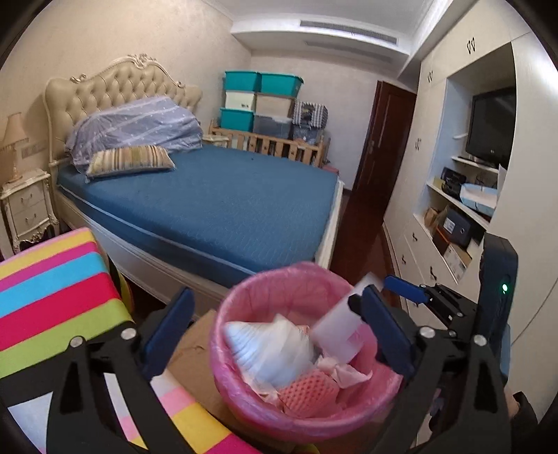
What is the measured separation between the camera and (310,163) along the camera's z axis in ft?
8.92

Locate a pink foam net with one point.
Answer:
[309, 391]

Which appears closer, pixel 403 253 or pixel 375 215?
pixel 403 253

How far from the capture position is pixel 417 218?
142.3 centimetres

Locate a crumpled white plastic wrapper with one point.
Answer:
(265, 349)

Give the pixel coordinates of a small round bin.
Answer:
(307, 415)

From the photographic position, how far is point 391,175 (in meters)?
2.99

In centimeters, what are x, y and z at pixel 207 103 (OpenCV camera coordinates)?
(-100.9, -179.4, 256.4)

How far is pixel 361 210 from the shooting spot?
3023 millimetres

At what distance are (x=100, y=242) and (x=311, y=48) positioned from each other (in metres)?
3.71

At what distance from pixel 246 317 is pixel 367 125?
3.58 m

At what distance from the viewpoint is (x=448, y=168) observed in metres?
1.23

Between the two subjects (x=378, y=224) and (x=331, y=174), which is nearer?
(x=331, y=174)

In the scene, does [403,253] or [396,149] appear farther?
[396,149]

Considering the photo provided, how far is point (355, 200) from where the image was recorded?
3.38 m

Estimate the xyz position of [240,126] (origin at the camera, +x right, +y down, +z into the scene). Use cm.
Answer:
(-55.1, -148.5, 282.9)

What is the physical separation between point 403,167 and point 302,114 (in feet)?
4.67

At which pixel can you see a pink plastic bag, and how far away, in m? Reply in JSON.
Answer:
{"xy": [299, 276], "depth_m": 0.286}

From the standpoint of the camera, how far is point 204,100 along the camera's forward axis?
248.6 cm

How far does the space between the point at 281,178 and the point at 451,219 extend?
1.06m

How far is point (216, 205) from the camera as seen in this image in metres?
0.80
